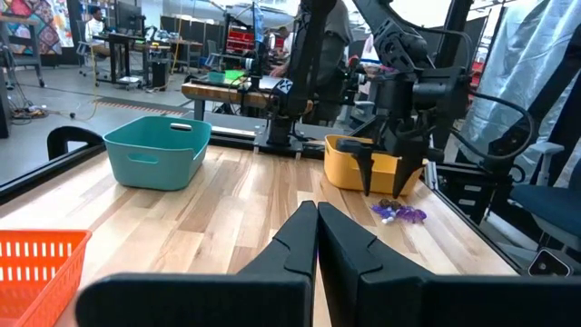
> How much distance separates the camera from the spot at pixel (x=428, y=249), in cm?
Around 45.1 cm
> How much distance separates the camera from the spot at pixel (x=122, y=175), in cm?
Around 48.6 cm
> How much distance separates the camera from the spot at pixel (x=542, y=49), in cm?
Around 211.2 cm
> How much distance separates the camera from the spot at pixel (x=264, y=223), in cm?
Around 45.5 cm
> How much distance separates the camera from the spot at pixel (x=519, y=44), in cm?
Around 232.0 cm
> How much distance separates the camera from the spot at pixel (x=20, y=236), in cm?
Around 27.7 cm
